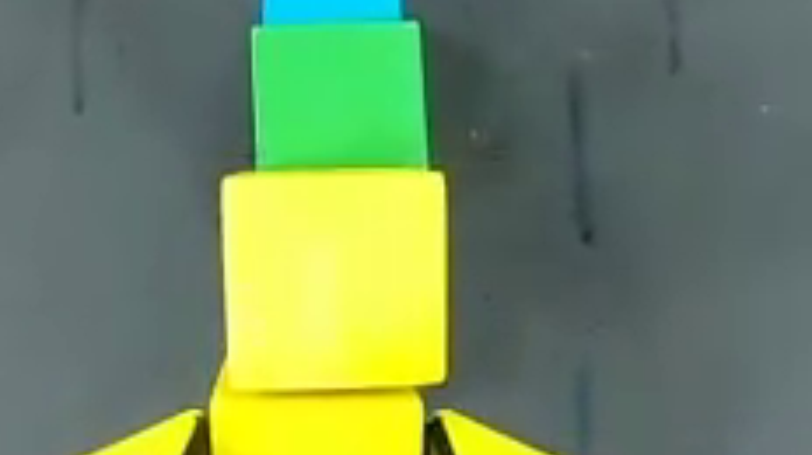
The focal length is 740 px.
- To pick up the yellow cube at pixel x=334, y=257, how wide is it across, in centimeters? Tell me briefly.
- My estimate is 3.0 centimetres.
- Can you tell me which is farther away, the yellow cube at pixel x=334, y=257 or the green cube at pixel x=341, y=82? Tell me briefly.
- The green cube sits farther back.
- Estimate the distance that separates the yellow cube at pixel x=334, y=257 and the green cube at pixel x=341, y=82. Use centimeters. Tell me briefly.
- They're about 4.0 centimetres apart.
